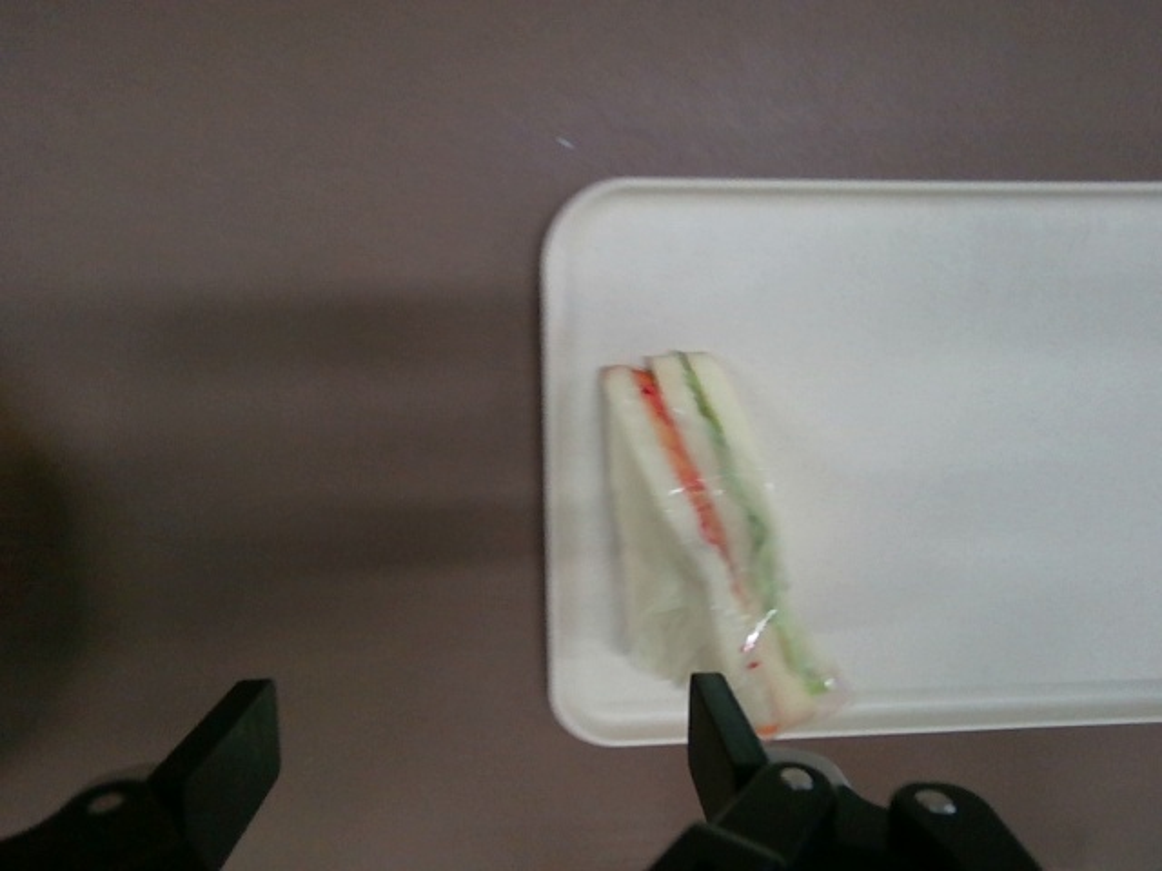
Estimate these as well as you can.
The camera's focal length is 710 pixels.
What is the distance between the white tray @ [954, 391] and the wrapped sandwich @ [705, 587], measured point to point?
About 15.6 cm.
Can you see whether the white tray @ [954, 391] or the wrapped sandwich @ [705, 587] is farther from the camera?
The white tray.
